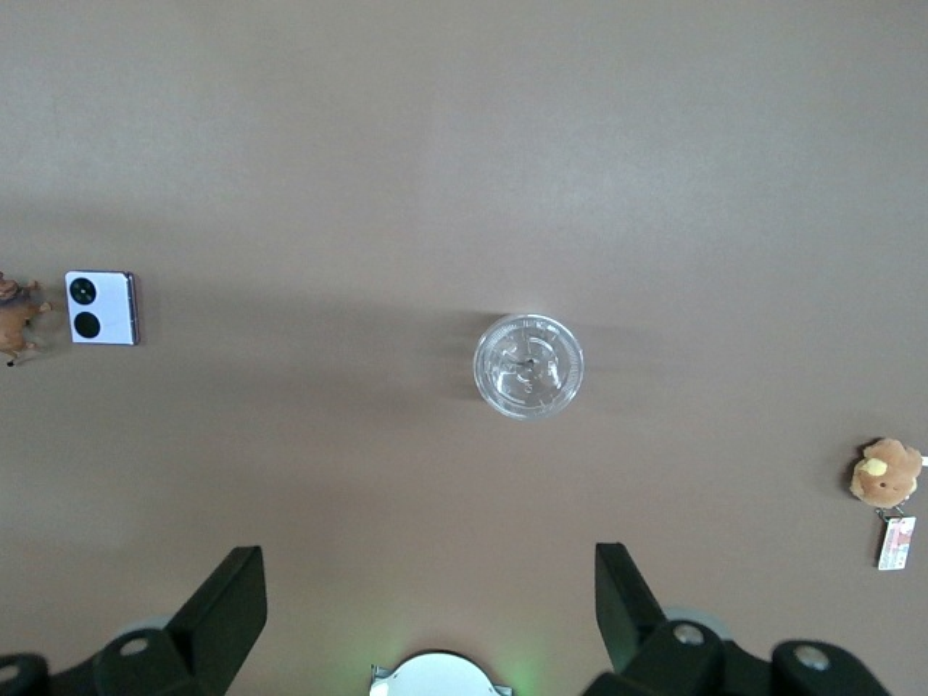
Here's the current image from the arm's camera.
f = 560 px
Question: Which way must the camera pan, right or left, for the lion statue to arrive at the middle of the frame?
Answer: left

Question: Would lifting the lion statue straight up in the picture leave it on the right side of the image?
Answer: no

Question: After mirroring the image left-to-right, is the phone on the left or right side?
Answer: right

Question: Suppose the image is cut in two down the middle and only the left piece is saved. Is the phone in the saved piece?
Answer: yes

